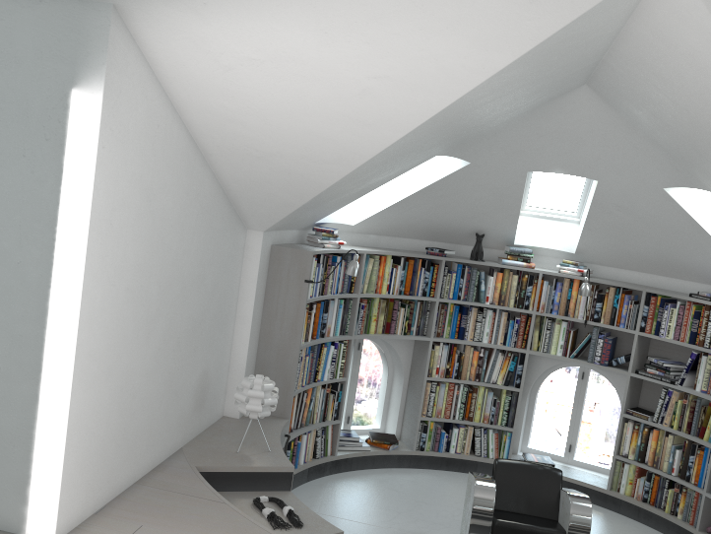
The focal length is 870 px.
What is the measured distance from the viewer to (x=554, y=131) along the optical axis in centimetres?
688

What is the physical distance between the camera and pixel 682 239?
7.46 metres

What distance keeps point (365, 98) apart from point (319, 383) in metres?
3.64

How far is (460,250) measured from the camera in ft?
28.2

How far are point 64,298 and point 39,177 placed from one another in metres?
0.58

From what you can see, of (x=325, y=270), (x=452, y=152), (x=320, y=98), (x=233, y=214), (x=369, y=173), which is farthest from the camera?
(x=325, y=270)

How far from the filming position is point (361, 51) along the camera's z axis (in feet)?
13.0

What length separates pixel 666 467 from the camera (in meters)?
7.73

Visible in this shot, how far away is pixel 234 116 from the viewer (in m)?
4.84

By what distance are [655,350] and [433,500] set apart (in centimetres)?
249

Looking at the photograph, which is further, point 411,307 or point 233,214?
point 411,307

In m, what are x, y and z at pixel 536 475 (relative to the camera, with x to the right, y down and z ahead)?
(1.36, 1.57, 6.65)

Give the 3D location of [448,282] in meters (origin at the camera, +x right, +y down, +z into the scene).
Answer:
(0.88, 0.14, 8.30)

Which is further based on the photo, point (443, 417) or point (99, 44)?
point (443, 417)

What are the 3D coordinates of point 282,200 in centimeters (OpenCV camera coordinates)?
(-50, -45, 592)

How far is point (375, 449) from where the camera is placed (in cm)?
824

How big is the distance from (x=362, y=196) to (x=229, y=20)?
3.95 m

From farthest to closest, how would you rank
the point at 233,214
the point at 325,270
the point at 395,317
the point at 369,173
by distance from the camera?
the point at 395,317 → the point at 325,270 → the point at 233,214 → the point at 369,173

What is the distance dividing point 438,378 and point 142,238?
4.31 metres

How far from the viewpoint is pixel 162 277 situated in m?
5.09

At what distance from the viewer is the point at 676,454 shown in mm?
7671

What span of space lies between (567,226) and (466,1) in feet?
17.2
